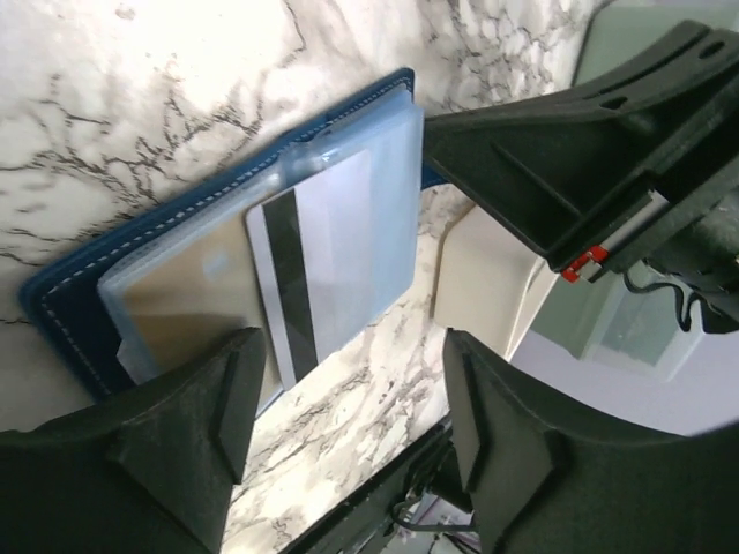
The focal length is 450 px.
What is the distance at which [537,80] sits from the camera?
0.343 metres

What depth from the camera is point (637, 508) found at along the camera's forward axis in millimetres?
48

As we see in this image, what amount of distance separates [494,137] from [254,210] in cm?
10.9

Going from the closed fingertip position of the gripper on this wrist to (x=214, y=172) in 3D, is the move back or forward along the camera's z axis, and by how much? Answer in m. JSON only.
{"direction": "back", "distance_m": 0.025}

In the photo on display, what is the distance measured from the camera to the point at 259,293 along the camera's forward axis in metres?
0.143

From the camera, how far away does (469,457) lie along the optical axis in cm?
11.5

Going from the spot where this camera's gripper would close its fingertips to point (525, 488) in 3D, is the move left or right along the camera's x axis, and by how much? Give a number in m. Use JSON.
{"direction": "right", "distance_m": 0.031}

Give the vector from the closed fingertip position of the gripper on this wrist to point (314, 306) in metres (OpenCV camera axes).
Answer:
(-0.016, -0.010, 0.023)

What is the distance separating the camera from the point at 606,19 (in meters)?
0.398

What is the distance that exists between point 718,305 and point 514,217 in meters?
0.114

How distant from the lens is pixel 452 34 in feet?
0.675

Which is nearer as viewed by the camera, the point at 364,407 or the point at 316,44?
the point at 316,44

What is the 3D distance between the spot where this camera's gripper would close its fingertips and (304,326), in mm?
30

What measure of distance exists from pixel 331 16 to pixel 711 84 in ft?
0.443

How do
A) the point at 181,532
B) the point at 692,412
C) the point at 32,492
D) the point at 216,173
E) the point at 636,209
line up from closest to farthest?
the point at 32,492 < the point at 181,532 < the point at 216,173 < the point at 636,209 < the point at 692,412

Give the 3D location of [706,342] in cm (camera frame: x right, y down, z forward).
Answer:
(50.1, 9.0, 67.4)

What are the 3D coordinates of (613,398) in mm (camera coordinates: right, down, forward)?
(396, 192, 740)

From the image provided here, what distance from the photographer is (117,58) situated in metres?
0.092

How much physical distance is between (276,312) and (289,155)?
0.052 meters

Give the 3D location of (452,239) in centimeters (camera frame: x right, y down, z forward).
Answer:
(5.0, -2.8, 29.1)

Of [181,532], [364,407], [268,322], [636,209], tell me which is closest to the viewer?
[181,532]

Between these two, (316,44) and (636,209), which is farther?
(636,209)

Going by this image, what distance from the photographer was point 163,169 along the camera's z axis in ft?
0.363

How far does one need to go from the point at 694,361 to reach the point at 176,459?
0.801 m

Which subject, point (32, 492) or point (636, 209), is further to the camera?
point (636, 209)

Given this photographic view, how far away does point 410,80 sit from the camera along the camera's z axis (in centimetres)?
18.6
